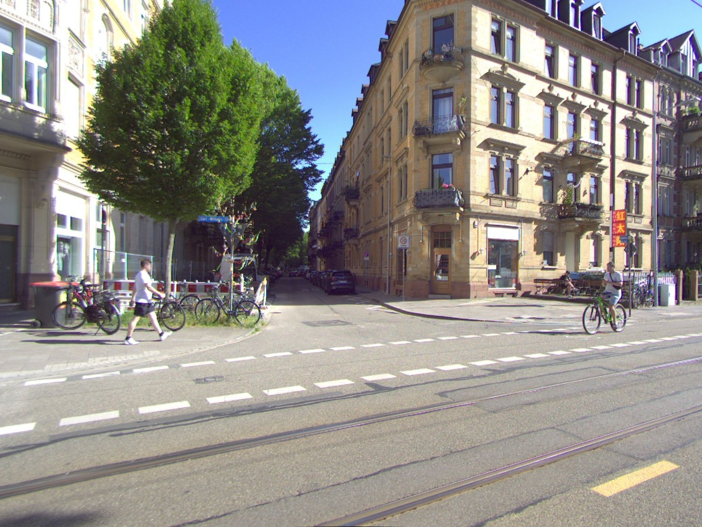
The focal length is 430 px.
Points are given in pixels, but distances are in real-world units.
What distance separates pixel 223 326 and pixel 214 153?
474cm

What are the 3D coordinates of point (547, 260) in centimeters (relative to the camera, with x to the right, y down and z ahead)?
(1169, -19, 2561)

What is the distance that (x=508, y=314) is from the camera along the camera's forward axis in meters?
14.4

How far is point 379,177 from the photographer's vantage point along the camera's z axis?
32.2 metres

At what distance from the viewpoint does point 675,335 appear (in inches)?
374

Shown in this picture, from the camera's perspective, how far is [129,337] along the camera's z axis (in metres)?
8.73

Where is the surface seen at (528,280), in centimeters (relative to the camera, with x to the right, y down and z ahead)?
(1005, 91, 2441)

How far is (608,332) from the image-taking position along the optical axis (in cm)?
998

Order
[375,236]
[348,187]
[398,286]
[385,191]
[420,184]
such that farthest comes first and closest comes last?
[348,187]
[375,236]
[385,191]
[398,286]
[420,184]

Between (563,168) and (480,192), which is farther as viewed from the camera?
(563,168)

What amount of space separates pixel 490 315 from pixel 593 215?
16.9 m

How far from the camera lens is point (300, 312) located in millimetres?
13726

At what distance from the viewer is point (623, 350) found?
7783mm

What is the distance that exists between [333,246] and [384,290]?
3718cm

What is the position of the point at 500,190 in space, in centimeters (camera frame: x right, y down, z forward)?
(809, -377, 2331)

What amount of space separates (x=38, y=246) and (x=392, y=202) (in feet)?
61.5

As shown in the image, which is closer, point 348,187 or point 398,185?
point 398,185

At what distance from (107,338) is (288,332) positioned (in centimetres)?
356

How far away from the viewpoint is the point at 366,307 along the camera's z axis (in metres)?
15.6

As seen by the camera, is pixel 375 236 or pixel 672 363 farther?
pixel 375 236

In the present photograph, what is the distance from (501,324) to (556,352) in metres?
3.33

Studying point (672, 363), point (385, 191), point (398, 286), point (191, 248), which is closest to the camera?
point (672, 363)

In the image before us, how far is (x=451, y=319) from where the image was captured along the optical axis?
39.5 ft
